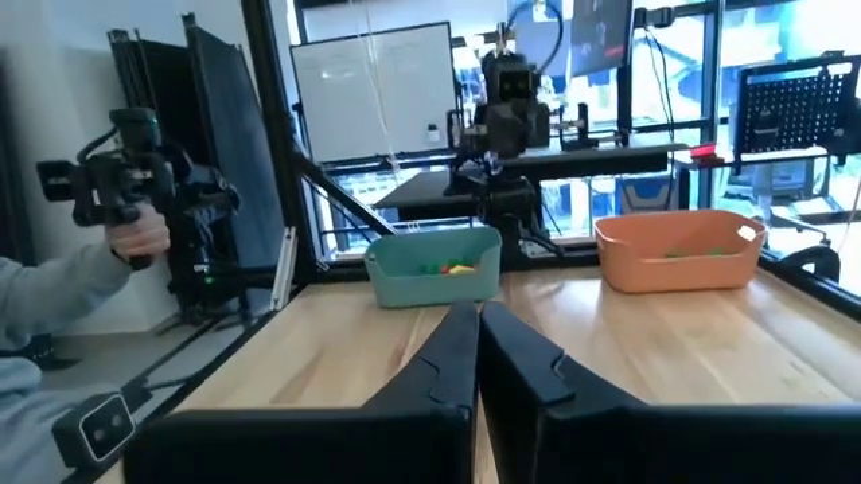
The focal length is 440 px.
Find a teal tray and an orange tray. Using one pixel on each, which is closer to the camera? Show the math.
Teal tray: at (401, 256), depth ~ 72.9 cm
Orange tray: at (697, 260), depth ~ 56.1 cm
Comparison: 56.1 < 72.9
Closer to the camera: orange tray
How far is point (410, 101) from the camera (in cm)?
315.8
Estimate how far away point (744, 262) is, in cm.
55.6
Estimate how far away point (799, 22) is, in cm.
309.9
